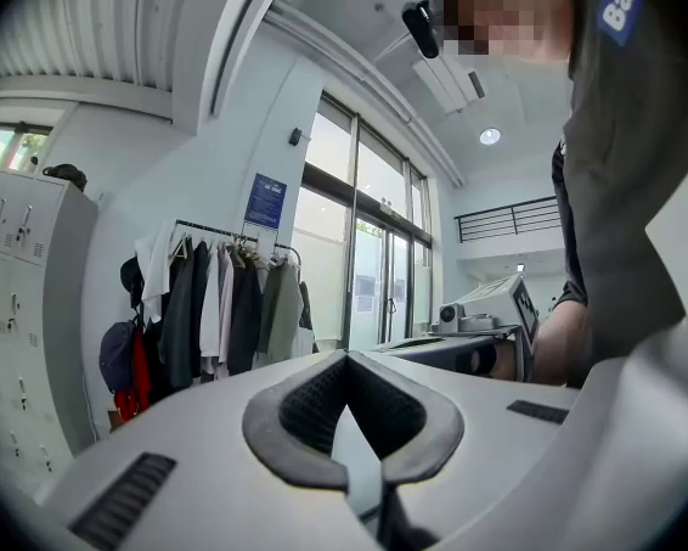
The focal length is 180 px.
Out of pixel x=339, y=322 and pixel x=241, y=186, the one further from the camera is pixel x=339, y=322.
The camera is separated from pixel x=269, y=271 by 1.1 m.
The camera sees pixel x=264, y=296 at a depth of 1.1 m.
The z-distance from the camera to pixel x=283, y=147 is 1.5 m.
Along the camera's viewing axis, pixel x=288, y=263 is 1.1 m out.
